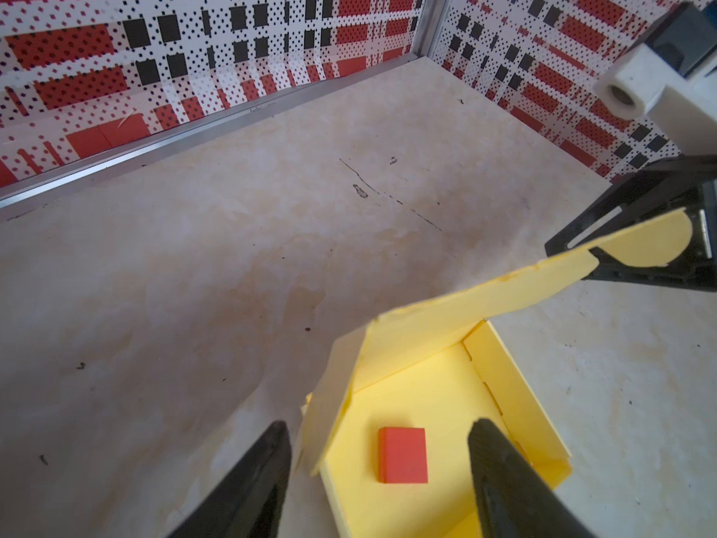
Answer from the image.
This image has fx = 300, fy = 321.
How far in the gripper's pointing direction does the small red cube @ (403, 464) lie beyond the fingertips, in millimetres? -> 60mm
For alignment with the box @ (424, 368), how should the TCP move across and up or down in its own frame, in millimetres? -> Right 37mm, down 97mm
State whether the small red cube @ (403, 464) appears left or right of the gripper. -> Right
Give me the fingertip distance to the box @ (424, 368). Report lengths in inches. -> 6.5in
